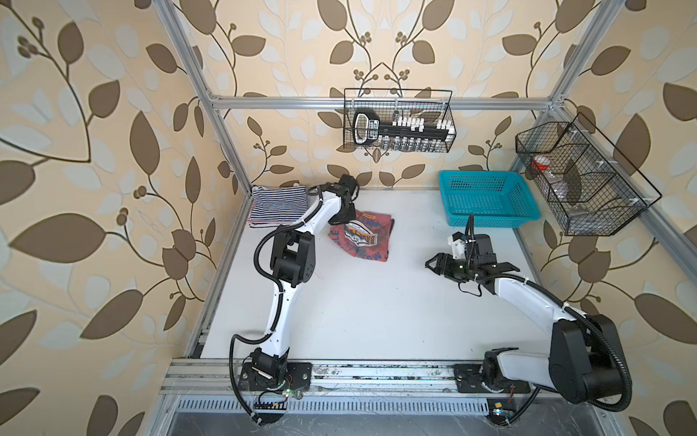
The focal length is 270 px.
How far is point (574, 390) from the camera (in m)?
0.424
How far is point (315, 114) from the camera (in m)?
0.981
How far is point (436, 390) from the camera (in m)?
0.744
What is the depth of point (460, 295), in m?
0.754
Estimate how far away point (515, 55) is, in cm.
83.4
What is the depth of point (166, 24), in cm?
74.4
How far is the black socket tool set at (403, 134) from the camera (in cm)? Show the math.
Edges: (402, 151), (404, 116)
Real size ≈ 11.7 cm
Size in pixels = √((404 - 402)² + (151 - 116)²) = 35 px
Distance = focal length × real size / size in pixels = 270 × 11.7 / 35 = 90.3 cm
